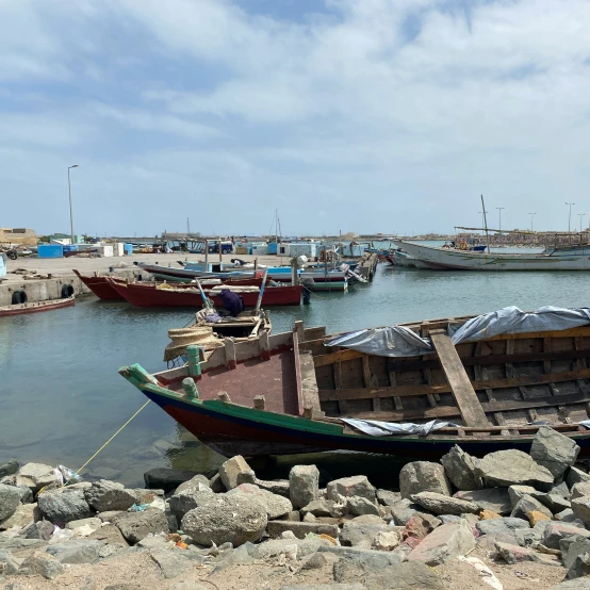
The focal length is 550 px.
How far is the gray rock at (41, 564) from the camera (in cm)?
455.1
